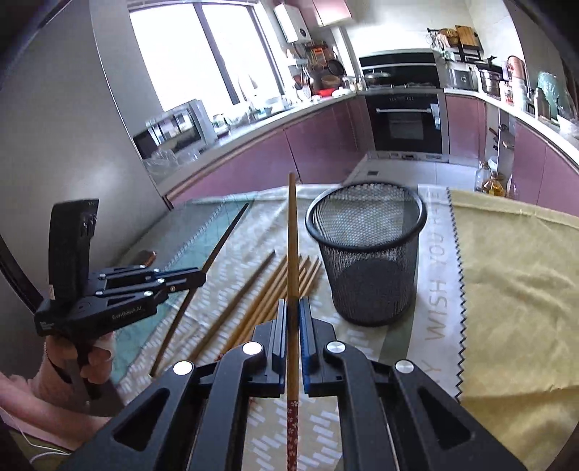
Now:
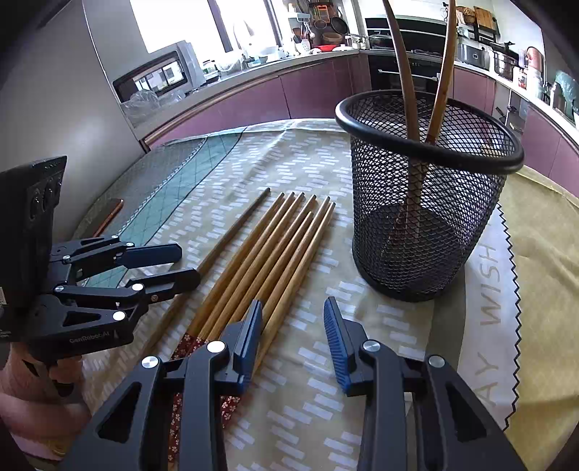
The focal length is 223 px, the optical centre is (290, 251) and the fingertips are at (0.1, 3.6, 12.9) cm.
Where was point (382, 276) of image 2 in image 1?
[349, 311]
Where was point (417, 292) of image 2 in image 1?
[373, 320]
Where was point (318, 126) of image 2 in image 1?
[314, 193]
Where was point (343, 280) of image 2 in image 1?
[325, 315]
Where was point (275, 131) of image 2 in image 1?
[280, 199]
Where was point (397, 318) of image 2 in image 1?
[360, 338]
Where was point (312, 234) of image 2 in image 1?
[305, 284]
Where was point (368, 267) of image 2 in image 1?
[339, 305]
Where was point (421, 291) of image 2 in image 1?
[376, 319]
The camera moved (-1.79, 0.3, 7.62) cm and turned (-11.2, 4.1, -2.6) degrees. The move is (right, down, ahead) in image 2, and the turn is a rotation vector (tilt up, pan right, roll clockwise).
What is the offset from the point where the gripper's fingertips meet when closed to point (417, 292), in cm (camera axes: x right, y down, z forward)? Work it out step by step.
Same point in image 1: (373, 320)
Lens distortion: too large to triangulate
Depth by eye ≈ 11.3 cm
Right of the camera ≈ 7.3 cm
Down from the camera ≈ 2.4 cm
Offset = (right, down, depth) − fingertips = (7.3, 2.4, 11.3) − (0.1, 3.6, 12.9) = (7.2, -1.2, -1.6) cm
Is that point where the fingertips would close? no
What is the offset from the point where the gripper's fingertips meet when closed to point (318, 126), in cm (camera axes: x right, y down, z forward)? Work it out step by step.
Same point in image 1: (314, 193)
Lens distortion: too large to triangulate
Depth by eye ≈ 26.1 cm
Right of the camera ≈ 3.7 cm
Down from the camera ≈ -16.5 cm
Offset = (right, down, depth) − fingertips = (3.7, -16.5, 26.1) − (0.1, 3.6, 12.9) = (3.6, -20.1, 13.2) cm
Is that point where the fingertips would close? no
